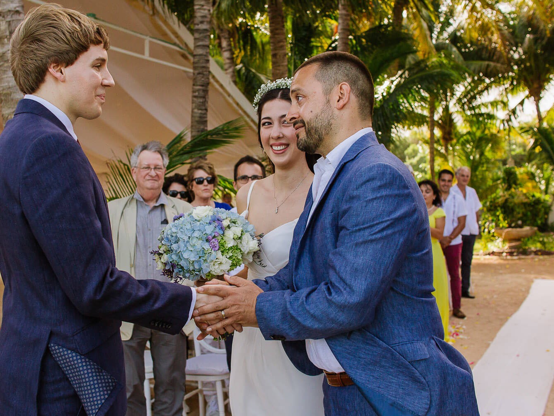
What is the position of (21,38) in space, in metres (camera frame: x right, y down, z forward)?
(-1.00, -0.66, 1.96)

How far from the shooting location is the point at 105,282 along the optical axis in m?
1.88

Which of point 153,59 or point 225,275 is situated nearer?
point 225,275

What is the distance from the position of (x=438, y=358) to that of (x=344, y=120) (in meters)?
1.04

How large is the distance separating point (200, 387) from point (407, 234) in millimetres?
3314

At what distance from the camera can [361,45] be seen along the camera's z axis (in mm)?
11519

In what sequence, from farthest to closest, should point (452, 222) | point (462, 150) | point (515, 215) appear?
point (462, 150), point (515, 215), point (452, 222)

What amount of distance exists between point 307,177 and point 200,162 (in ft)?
9.40

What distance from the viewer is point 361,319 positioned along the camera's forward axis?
5.96ft

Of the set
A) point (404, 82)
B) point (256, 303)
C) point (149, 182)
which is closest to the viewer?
point (256, 303)

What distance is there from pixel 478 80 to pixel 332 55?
2365 cm

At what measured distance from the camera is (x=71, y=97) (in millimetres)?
2006

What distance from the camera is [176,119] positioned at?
9.40 meters

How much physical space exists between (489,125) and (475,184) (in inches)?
288

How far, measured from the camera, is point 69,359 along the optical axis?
1823mm

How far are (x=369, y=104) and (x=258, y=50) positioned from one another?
13.6 metres

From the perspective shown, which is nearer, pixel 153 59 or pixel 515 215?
pixel 153 59

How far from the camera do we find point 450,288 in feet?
28.4

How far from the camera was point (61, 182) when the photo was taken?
178cm

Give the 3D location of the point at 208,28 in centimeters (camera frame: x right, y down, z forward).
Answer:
(-107, -279, 777)

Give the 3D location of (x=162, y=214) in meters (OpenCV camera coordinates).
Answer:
(-1.04, 0.05, 4.55)

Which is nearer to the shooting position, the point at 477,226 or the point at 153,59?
the point at 153,59

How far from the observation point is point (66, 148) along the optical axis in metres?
1.83
